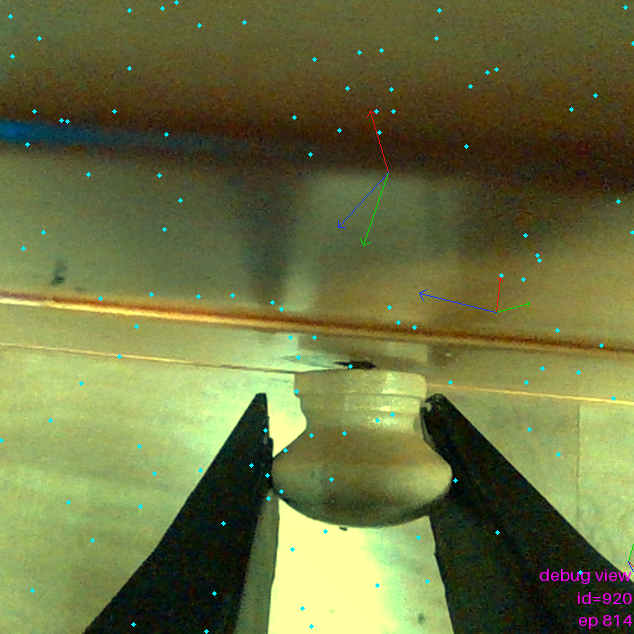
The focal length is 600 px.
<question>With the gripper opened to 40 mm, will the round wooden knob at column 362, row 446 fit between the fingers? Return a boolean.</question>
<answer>True</answer>
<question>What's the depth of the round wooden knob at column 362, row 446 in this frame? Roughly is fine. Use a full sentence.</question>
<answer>The round wooden knob at column 362, row 446 appears at a camera distance of 80 mm.</answer>
